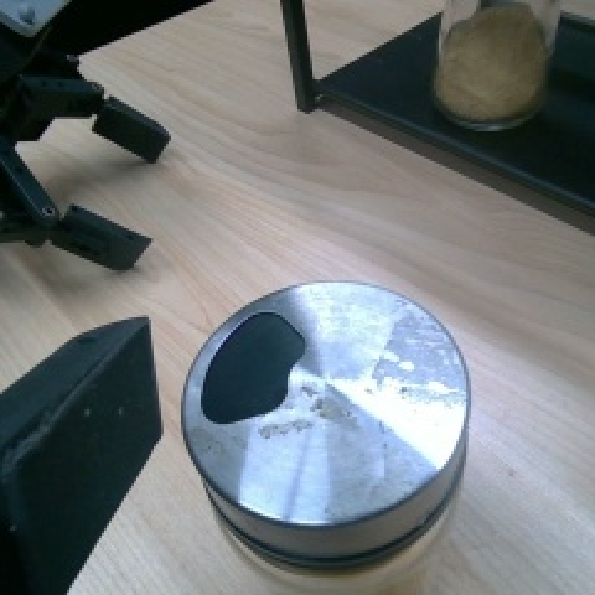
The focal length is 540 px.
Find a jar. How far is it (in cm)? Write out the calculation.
Position in the image: (497, 30)
Edges: (439, 54), (547, 69)
Apparent span = sqrt((547 - 439)^2 + (69 - 54)^2) = 109 px
Physical span ≈ 6.2 cm
Distance = focal length * physical span / apparent span = 540 * 6.2 / 109 = 30.7 cm
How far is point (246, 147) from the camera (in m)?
0.32
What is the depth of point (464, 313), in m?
0.23
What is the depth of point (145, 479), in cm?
19.4
